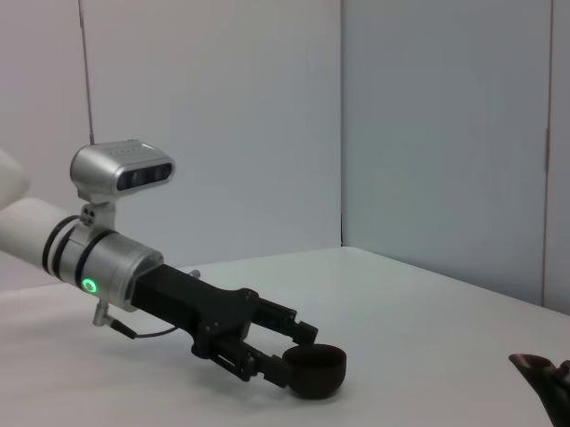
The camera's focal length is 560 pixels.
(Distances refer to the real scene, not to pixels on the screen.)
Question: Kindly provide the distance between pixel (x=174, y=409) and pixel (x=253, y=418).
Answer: Pixel (x=174, y=409) and pixel (x=253, y=418) are 6.2 cm apart.

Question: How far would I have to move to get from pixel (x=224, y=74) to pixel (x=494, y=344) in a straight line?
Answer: The Euclidean distance from pixel (x=224, y=74) to pixel (x=494, y=344) measures 54.1 cm.

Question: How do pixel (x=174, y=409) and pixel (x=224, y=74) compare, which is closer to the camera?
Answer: Comparing how far pixel (x=174, y=409) and pixel (x=224, y=74) are from the camera, the nearer is pixel (x=174, y=409).

